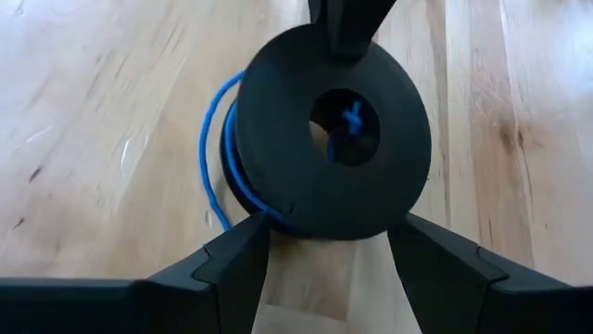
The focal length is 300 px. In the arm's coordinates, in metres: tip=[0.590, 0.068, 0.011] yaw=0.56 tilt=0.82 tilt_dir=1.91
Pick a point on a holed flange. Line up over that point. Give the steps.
Holed flange: pixel (329, 131)
Spot straight below the gripper: (326, 221)
Error right in the picture ≈ -0.004 m
Error up in the picture ≈ 0.026 m
Picture right, in the arm's axes = (cos(yaw), sin(yaw)) = (cos(0.56), sin(0.56)) = (0.847, 0.531)
Picture up, in the arm's axes = (-sin(yaw), cos(yaw)) = (-0.531, 0.847)
Move = error right × picture right + error up × picture up = -0.004 × (0.847, 0.531) + 0.026 × (-0.531, 0.847) = (-0.017, 0.020) m
New position = tip + move = (0.590, 0.068) + (-0.017, 0.020) = (0.573, 0.088) m
Distance to move = √((-0.017)² + 0.020²) = 0.026 m
Lined up before the move (within 0.02 m)? 0.026 ≥ 0.02, so no
